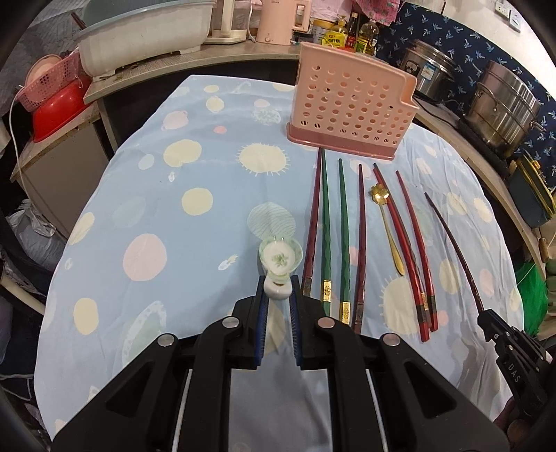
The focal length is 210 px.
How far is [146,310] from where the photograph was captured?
0.141 meters

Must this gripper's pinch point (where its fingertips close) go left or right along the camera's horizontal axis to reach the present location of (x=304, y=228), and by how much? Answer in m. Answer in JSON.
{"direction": "right", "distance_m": 0.027}

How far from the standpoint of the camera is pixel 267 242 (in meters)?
0.193

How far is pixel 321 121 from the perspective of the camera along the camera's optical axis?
0.270 metres

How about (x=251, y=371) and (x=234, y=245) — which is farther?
(x=234, y=245)

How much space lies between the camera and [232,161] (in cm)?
25.4

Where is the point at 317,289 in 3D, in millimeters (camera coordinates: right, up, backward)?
(35, -56, -179)

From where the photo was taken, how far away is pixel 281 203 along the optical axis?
22.7cm

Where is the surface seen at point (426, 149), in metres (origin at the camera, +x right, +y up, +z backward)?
(0.320, 0.164, -0.360)

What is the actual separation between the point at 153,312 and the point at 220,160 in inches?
7.49

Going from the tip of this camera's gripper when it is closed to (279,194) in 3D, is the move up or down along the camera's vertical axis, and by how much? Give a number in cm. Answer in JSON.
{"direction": "up", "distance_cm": 6.9}

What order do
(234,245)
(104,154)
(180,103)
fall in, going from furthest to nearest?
1. (104,154)
2. (180,103)
3. (234,245)

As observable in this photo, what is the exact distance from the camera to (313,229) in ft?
0.692

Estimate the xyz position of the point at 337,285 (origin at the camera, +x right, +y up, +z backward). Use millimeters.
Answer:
(53, -54, -183)

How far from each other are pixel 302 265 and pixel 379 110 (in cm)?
23.5

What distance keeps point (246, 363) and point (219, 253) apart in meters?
0.130

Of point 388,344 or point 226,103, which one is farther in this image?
point 226,103

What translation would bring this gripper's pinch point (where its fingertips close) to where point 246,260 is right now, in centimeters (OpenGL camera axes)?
(-2.8, 0.4, -5.5)

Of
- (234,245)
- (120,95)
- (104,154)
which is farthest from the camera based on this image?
(104,154)

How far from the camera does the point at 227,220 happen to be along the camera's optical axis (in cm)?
20.6

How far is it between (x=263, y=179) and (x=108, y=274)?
19.7cm

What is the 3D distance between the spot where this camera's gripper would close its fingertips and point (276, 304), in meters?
0.045

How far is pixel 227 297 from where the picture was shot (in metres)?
0.163

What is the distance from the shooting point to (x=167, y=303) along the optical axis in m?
0.149

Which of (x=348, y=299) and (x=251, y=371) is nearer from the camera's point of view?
(x=251, y=371)

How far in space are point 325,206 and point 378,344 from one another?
18.0 centimetres

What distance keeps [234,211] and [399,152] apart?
12.59 inches
